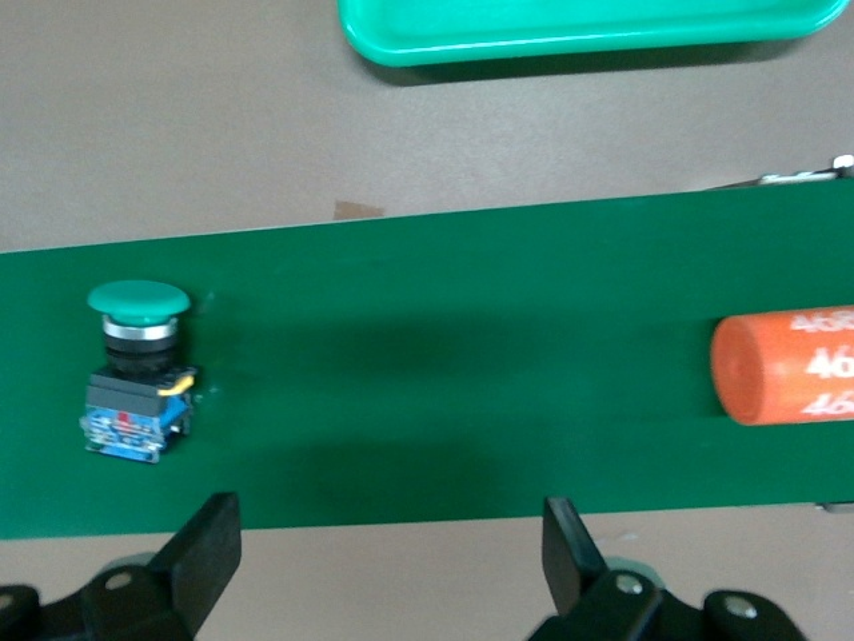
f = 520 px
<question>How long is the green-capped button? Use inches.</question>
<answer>1.7 inches</answer>
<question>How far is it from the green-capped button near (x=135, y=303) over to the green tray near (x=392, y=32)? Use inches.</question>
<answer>7.6 inches</answer>
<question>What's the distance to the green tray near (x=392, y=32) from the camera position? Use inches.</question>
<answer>11.0 inches</answer>
